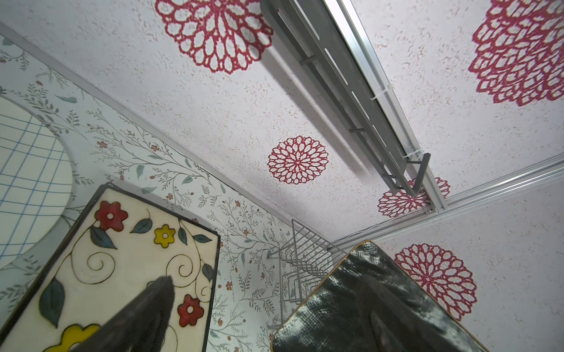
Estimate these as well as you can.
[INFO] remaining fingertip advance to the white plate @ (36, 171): 186 mm
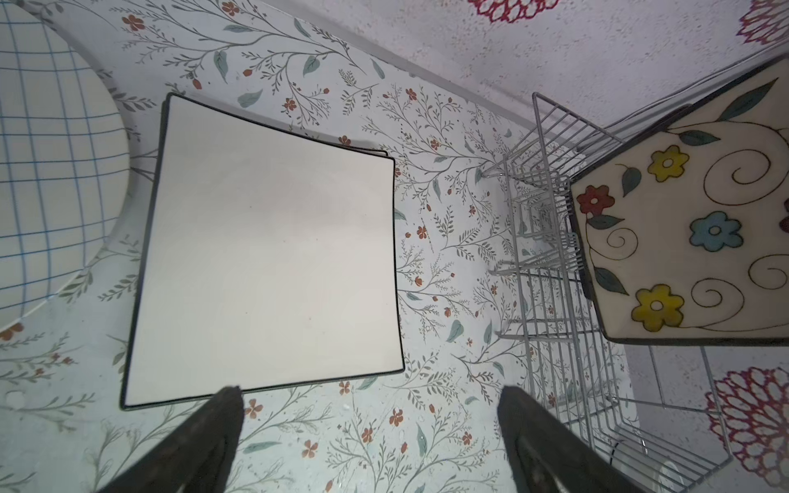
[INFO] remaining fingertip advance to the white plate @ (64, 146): 158 mm
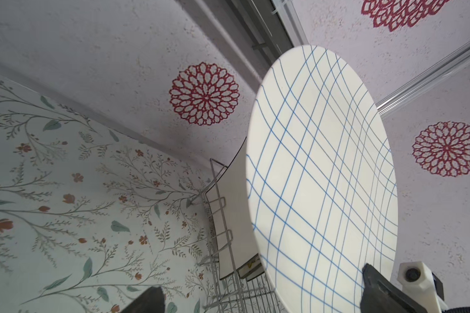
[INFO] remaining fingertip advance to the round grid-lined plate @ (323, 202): 97 mm
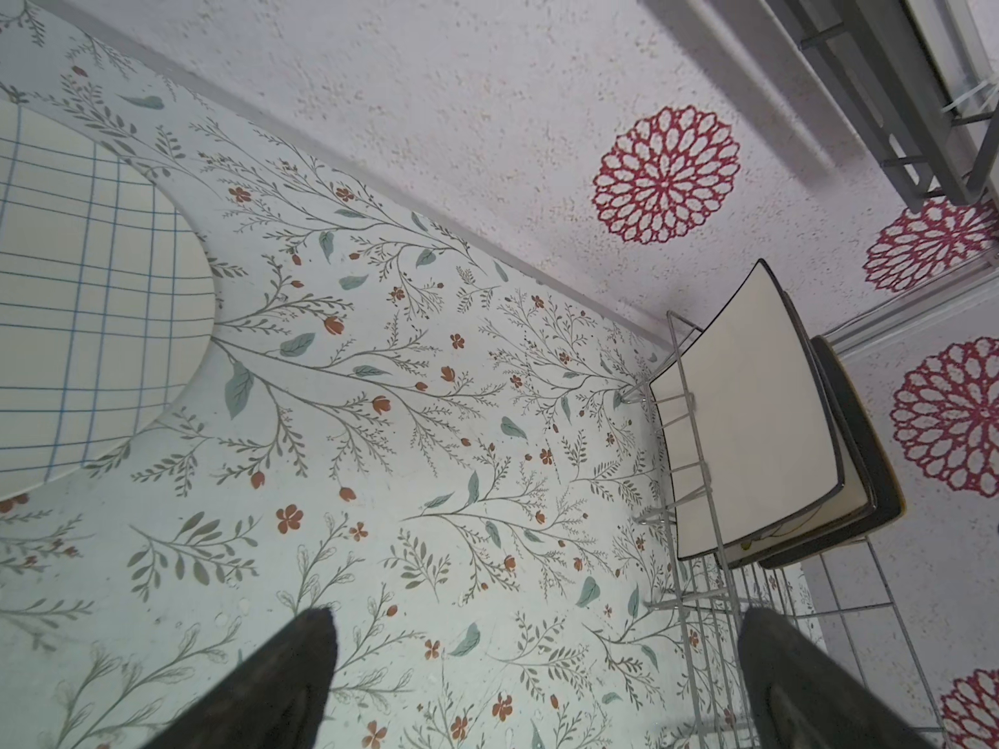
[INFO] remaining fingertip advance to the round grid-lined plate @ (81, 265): 220 mm
